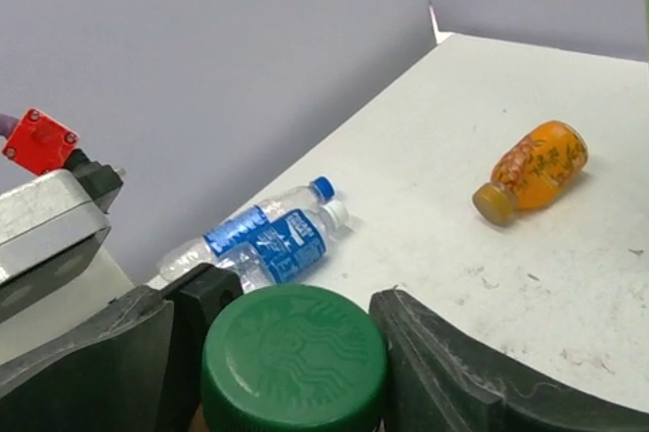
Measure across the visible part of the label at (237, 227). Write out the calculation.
True size ~ 7.5 cm
Opposite edges: (209, 247), (262, 211)
Size in the image = sqrt((262 - 209)**2 + (247 - 211)**2) = 64 px
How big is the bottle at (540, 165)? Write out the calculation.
True size ~ 12.2 cm
Opposite edges: (488, 218), (575, 131)
Size in the image = sqrt((575 - 488)**2 + (218 - 131)**2) = 123 px
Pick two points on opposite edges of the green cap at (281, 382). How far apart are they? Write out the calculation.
True size ~ 3.6 cm
Opposite edges: (202, 382), (384, 382)
Size in the image = 384 - 202 = 182 px
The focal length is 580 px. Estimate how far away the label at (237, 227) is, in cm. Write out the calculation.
Depth = focal length * true size / size in the image = 580 * 7.5 / 64 = 68.0 cm
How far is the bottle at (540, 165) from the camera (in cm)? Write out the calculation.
Depth = focal length * true size / size in the image = 580 * 12.2 / 123 = 57.5 cm
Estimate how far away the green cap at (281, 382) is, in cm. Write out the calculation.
Depth = focal length * true size / size in the image = 580 * 3.6 / 182 = 11.5 cm
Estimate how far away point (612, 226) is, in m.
0.556
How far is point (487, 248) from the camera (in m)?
0.597
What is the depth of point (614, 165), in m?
0.610
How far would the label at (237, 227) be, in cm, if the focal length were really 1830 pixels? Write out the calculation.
Depth = focal length * true size / size in the image = 1830 * 7.5 / 64 = 214.5 cm
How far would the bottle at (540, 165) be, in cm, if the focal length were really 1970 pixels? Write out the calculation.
Depth = focal length * true size / size in the image = 1970 * 12.2 / 123 = 195.4 cm
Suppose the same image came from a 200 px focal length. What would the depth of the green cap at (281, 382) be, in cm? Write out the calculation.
Depth = focal length * true size / size in the image = 200 * 3.6 / 182 = 4.0 cm
